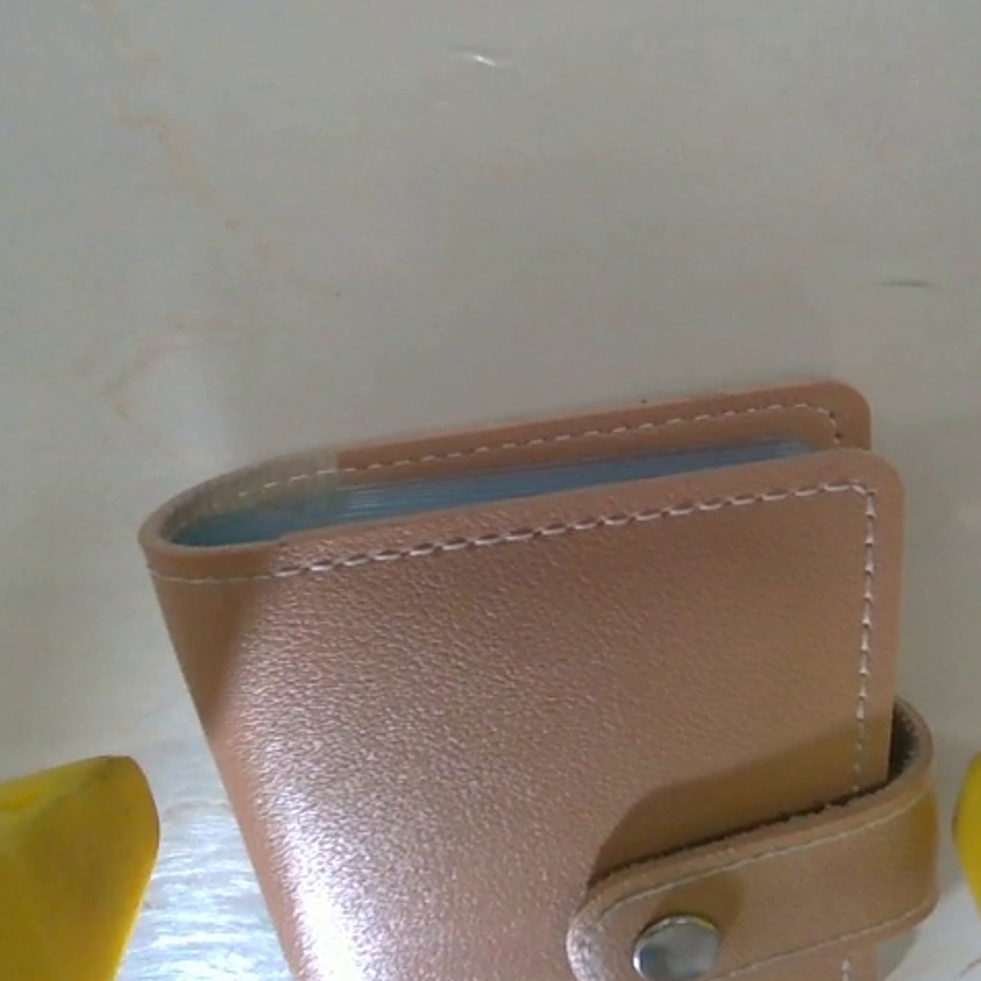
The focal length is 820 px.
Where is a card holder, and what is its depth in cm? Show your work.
Pixel: (558, 705)
Endpoints: (222, 773), (893, 677)
Size in the image = √((893 - 222)² + (773 - 677)²) = 678 px
Real size ≈ 6.7 cm
Distance from the camera = focal length × real size / size in the image = 820 × 6.7 / 678 = 8.1 cm
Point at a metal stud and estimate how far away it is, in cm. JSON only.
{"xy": [676, 948], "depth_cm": 8.4}
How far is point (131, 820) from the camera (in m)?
0.090
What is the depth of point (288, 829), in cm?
7.9
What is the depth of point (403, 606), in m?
0.072
